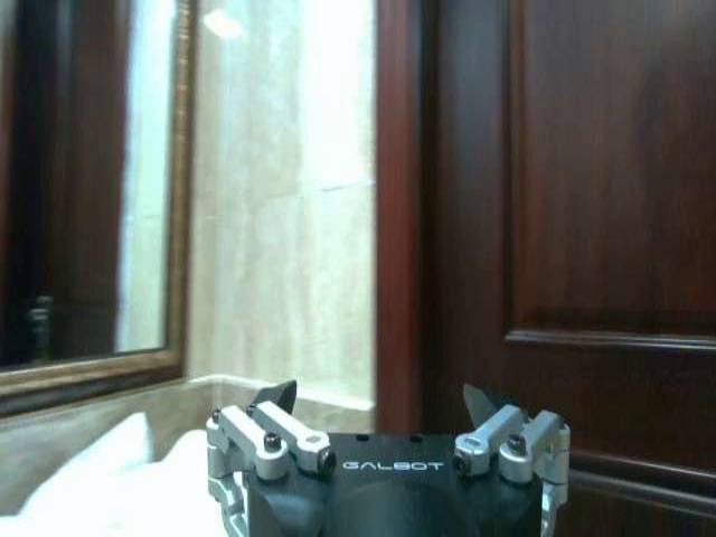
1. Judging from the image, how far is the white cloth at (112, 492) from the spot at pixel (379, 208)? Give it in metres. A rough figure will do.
Close to 0.44 m.
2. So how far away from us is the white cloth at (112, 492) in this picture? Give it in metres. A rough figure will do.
About 0.43 m from the camera.
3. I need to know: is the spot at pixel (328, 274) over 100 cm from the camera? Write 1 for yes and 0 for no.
0
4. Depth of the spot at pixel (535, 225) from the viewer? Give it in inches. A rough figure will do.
22 in from the camera.
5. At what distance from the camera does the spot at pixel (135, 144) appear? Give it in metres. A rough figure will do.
I'd estimate 0.76 m.
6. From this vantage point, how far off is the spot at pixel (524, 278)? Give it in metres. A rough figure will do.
Depth: 0.55 m.
